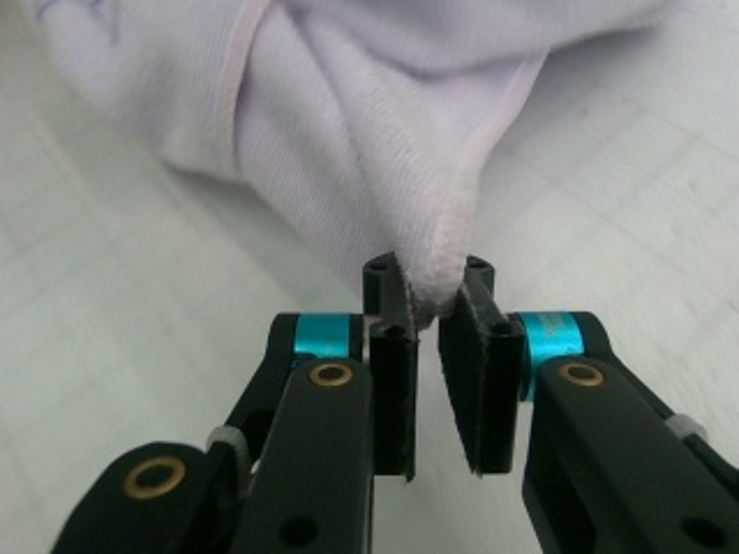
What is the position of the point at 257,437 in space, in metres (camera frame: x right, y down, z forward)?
(-0.016, 0.022, 0.070)

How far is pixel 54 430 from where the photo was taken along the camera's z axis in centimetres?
13.0

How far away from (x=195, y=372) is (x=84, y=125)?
118 mm

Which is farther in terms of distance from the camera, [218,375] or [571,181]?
[571,181]

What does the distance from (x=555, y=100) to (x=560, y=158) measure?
0.092 ft

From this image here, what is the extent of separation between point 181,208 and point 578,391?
13.9 centimetres

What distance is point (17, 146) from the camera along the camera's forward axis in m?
0.19

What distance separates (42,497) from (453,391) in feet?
0.34

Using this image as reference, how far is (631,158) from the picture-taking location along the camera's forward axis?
16.2 centimetres

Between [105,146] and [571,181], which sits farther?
[105,146]

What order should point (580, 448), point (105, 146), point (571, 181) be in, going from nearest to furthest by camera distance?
point (580, 448) < point (571, 181) < point (105, 146)

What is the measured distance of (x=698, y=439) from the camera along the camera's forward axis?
0.06 metres

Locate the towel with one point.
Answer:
[368,105]

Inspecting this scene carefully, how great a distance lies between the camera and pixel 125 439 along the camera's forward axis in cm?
12.7

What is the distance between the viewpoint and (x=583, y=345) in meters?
0.08

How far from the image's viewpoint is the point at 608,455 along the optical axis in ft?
0.18

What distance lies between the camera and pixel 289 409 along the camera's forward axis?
6.1 centimetres

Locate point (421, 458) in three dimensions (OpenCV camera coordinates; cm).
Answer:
(1.2, 4.3, 12.0)
